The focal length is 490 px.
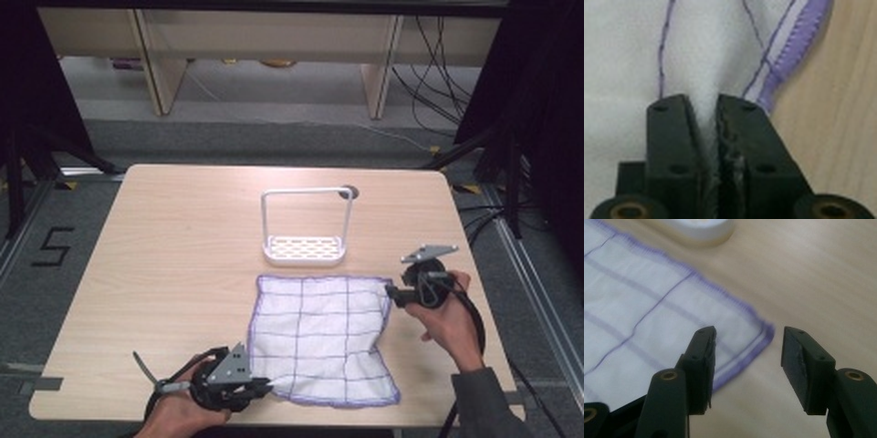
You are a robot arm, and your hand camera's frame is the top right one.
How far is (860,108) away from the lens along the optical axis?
14.3cm

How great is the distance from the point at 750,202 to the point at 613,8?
83mm

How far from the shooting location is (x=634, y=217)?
0.07 metres

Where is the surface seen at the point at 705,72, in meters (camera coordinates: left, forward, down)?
(0.006, 0.120, -0.009)

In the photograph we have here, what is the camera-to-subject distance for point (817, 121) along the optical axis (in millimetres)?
138

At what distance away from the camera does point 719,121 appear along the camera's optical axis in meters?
0.10

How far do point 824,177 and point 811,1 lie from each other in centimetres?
5.4

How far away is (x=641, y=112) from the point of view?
0.11 metres

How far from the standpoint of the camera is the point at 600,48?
12.7 centimetres

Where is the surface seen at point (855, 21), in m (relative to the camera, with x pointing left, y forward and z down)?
(-0.038, 0.158, -0.028)

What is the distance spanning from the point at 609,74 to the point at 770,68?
0.04 metres

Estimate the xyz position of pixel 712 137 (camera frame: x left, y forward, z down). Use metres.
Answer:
(0.004, 0.106, 0.006)

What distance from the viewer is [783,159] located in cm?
8.2

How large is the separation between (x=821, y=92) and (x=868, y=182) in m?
0.03

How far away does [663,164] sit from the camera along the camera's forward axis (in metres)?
0.08

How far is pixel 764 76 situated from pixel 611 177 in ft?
0.16

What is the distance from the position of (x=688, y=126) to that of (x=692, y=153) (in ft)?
0.04

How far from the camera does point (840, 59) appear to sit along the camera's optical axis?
0.492 feet
